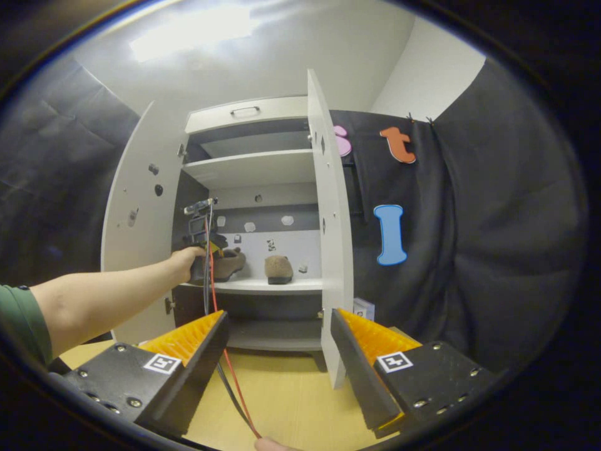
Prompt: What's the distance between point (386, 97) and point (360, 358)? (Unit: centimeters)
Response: around 229.7 centimetres

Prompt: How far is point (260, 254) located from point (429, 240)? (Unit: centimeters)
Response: around 80.6 centimetres

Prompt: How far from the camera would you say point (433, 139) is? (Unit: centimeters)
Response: around 92.3 centimetres

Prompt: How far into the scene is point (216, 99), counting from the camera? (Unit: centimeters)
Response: around 155.6 centimetres

